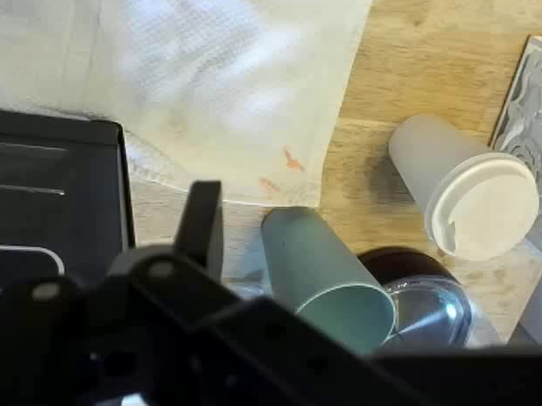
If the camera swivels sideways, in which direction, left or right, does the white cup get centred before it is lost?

Right.

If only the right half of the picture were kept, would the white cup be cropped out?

No.

